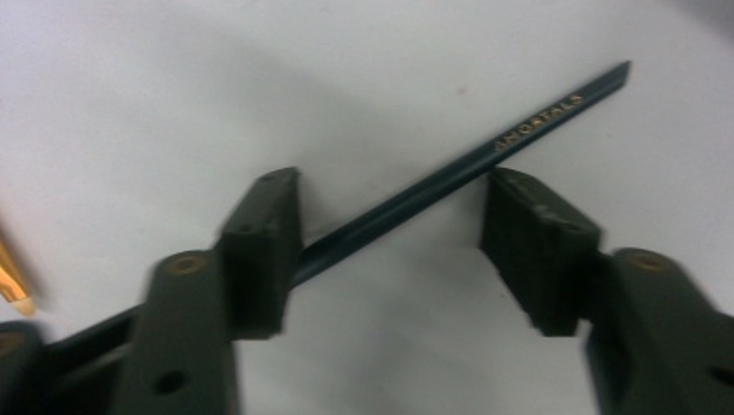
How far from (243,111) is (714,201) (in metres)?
0.13

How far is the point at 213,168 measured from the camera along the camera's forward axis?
0.10 meters

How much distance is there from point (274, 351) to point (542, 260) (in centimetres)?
8.6

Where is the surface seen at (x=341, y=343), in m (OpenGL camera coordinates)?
(-0.008, -0.043, -0.118)

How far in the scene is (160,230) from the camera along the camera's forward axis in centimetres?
10.6

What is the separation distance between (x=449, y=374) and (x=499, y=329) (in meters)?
0.02

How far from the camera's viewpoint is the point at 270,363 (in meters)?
0.12

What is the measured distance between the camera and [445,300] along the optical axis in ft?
0.37

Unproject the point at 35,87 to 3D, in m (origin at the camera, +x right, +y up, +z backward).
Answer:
(-0.083, 0.030, -0.094)

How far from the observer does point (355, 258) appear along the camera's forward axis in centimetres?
10.9

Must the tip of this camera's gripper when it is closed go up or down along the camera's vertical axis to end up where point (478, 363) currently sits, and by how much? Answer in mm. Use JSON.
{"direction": "down", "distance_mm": 44}

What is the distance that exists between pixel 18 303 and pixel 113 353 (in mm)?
71

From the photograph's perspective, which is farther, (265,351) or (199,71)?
(265,351)

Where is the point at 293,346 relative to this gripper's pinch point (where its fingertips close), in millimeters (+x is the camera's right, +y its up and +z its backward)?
(-32, -37, -6)

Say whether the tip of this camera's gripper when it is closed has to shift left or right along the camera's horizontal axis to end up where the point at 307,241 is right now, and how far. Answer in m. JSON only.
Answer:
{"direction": "left", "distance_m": 0.026}

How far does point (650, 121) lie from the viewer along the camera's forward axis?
0.322 feet

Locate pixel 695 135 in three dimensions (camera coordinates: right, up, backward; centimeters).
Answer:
(8.7, 1.9, -9.9)

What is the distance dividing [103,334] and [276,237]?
0.03 m

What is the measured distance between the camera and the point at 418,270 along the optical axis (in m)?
0.11

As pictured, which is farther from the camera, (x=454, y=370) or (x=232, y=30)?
(x=454, y=370)

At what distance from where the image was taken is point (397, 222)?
0.10 metres

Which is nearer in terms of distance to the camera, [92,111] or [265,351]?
[92,111]

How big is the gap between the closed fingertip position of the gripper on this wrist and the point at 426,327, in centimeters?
3.3

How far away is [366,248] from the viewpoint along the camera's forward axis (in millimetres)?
108

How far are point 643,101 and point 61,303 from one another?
0.17 metres
